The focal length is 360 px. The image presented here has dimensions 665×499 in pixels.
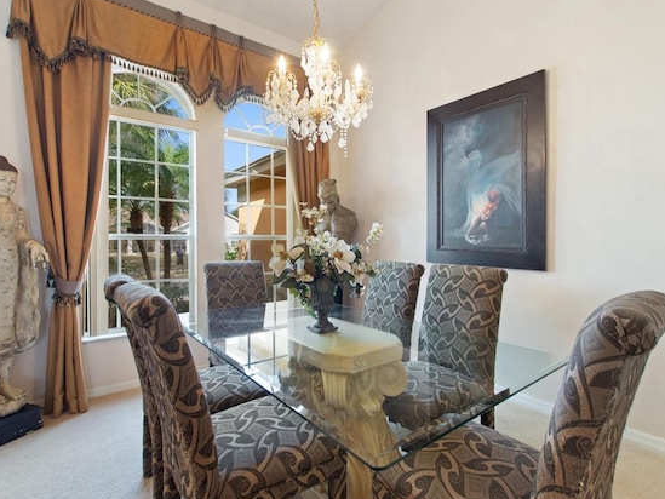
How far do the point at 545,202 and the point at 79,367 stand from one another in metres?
3.61

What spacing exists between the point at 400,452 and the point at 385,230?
2.94 meters

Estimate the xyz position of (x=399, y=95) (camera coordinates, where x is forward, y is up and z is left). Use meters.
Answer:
(3.63, 1.57, -0.67)

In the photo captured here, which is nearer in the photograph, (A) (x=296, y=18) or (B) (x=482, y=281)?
(B) (x=482, y=281)

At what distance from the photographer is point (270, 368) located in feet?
5.28

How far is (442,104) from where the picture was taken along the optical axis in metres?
3.22

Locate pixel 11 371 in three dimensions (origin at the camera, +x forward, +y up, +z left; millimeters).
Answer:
(2490, -859, 2269)

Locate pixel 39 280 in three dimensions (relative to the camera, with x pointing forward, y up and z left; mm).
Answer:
(2610, -228, 2174)

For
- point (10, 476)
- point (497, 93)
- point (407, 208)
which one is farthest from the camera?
point (407, 208)

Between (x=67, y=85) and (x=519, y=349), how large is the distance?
3532 mm

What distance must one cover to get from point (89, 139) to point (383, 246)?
278cm

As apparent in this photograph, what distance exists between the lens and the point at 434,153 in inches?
129

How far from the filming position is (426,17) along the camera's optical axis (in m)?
3.33

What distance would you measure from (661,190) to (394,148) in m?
2.15

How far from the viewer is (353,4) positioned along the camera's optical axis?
3.63 m

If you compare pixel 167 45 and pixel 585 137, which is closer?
pixel 585 137

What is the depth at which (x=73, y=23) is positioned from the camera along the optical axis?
102 inches

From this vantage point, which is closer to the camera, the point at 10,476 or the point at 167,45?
the point at 10,476

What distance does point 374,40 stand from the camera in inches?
153

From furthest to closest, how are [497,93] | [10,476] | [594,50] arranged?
[497,93]
[594,50]
[10,476]

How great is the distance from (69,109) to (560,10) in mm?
3588

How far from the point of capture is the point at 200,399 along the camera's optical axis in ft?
3.53

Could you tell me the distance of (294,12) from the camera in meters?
3.56
